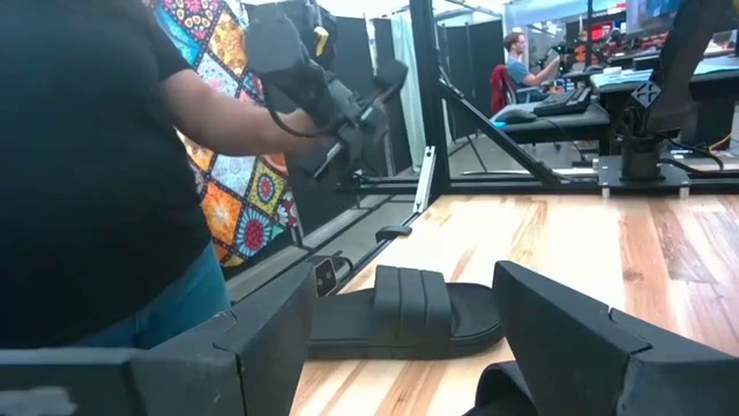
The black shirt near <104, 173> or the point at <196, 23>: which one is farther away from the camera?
the point at <196, 23>

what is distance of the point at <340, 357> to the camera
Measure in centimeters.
roughly 37.8 centimetres

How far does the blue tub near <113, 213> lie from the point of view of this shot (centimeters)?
I can't tell, because I don't see any blue tub.

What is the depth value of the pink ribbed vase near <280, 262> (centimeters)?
I can't tell, because I don't see any pink ribbed vase.

